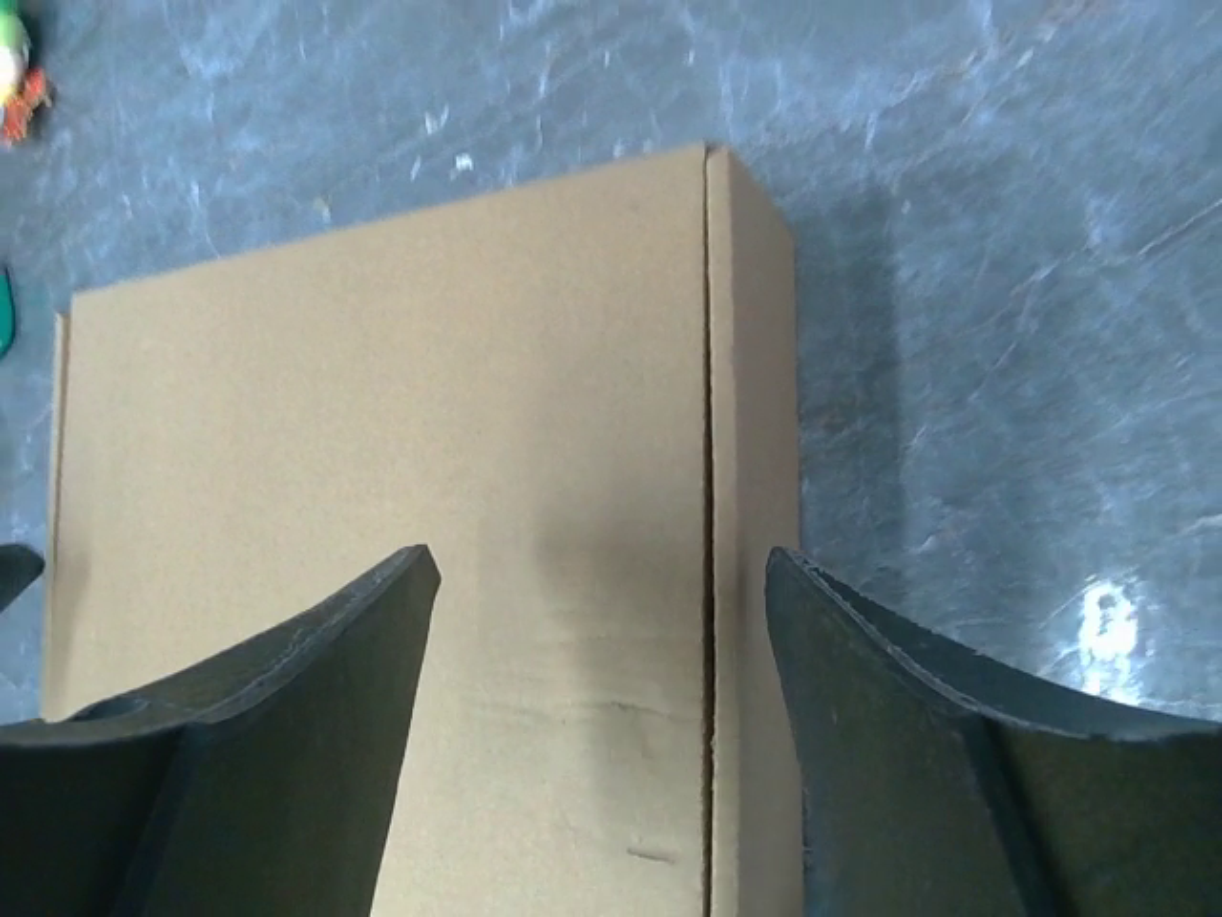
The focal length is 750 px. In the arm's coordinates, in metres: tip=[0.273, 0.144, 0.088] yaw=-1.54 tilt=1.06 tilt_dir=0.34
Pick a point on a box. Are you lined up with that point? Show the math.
Box: at (531, 381)
Spot straight below the gripper: (626, 563)
Error right in the picture ≈ -0.024 m
Error up in the picture ≈ 0.042 m
Picture right, in the arm's axes = (cos(yaw), sin(yaw)) = (cos(-1.54), sin(-1.54)) = (0.031, -1.000)
Picture up, in the arm's axes = (-sin(yaw), cos(yaw)) = (1.000, 0.031)
Move = error right × picture right + error up × picture up = -0.024 × (0.031, -1.000) + 0.042 × (1.000, 0.031) = (0.041, 0.025) m
New position = tip + move = (0.273, 0.144) + (0.041, 0.025) = (0.314, 0.169) m
Distance to move = √(0.041² + 0.025²) = 0.048 m
Lined up (within 0.02 m)? 0.048 ≥ 0.02, so no
